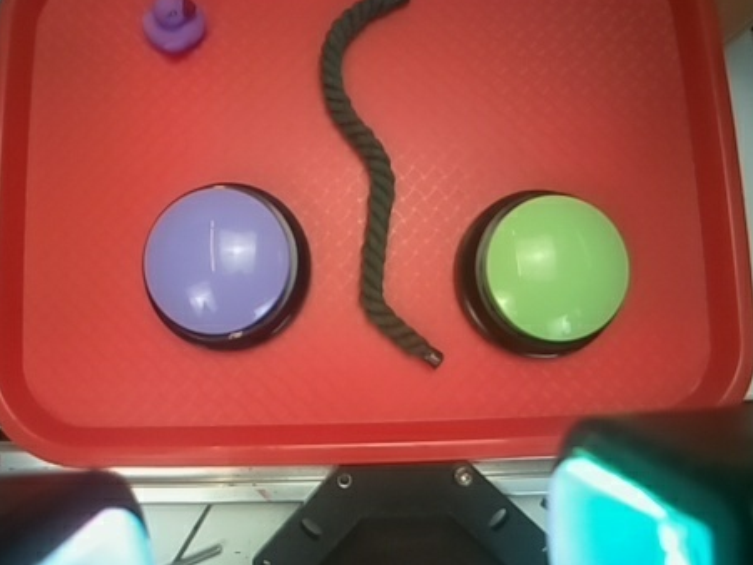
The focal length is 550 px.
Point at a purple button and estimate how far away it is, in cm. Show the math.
Pixel: (219, 263)
Endpoints: (144, 252), (305, 279)
Apparent size = √((305 − 144)² + (279 − 252)²) = 163 px
True size ≈ 8.1 cm
Distance from the camera = focal length × true size / apparent size = 550 × 8.1 / 163 = 27.3 cm
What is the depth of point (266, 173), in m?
0.300
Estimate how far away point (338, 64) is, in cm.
29.9
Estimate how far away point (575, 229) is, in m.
0.263
